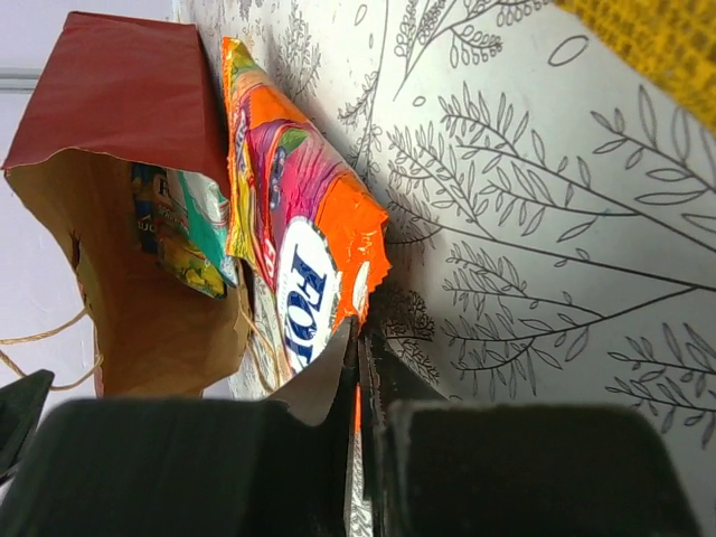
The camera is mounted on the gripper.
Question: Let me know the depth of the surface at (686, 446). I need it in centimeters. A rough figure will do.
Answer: 7 cm or so.

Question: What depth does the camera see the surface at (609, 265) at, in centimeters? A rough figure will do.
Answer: Maybe 7 cm.

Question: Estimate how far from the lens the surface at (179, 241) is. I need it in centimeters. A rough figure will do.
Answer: 53 cm, roughly.

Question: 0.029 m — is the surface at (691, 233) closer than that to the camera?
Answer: No.

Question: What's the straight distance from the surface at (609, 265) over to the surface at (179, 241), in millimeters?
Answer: That's roughly 524 mm.

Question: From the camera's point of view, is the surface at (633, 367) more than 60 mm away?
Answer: Yes.

